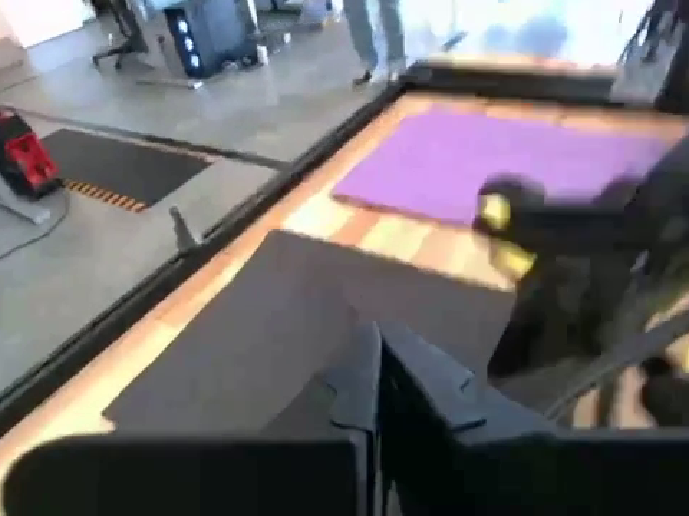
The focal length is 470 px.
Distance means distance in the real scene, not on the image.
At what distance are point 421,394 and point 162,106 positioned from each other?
372.4 centimetres

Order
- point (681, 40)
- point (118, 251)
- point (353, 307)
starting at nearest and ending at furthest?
point (353, 307) → point (681, 40) → point (118, 251)

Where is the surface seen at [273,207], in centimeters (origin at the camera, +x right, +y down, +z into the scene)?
(-8.2, -5.9, 53.8)

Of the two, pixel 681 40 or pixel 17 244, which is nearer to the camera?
pixel 681 40

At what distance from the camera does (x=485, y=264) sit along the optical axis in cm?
41.1

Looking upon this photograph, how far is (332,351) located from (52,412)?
0.743 ft

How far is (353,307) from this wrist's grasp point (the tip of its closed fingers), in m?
0.287

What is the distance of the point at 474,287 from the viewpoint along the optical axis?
0.391 metres

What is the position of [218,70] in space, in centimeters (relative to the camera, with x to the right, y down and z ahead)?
(-103.9, -154.7, 383.0)

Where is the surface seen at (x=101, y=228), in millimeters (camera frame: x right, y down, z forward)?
(-1187, -143, 2245)

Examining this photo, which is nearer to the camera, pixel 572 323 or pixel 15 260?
pixel 572 323

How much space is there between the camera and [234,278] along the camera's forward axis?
45.1cm

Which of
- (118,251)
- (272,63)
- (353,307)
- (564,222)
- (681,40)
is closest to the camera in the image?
(564,222)

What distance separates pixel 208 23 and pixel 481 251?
3.858 metres

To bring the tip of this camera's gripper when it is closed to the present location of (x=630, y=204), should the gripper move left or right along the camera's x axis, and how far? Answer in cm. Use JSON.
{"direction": "right", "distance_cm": 12.3}

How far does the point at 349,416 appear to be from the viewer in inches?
2.46

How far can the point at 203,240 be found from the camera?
19.06 inches

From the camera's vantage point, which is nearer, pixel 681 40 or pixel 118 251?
pixel 681 40

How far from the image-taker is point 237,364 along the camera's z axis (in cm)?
36.8

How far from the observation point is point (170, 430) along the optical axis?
0.331 m

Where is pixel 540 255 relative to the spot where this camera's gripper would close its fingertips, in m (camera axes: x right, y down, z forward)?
(0.083, -0.021, 0.110)

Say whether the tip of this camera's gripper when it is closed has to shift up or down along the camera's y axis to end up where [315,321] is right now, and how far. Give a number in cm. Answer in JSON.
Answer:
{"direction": "down", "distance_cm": 3.4}

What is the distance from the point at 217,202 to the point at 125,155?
3.380 feet

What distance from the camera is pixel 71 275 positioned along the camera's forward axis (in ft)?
6.500

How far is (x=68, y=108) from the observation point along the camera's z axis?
3718mm

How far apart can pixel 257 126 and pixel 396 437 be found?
2.913 m

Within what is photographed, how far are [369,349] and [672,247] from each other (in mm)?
179
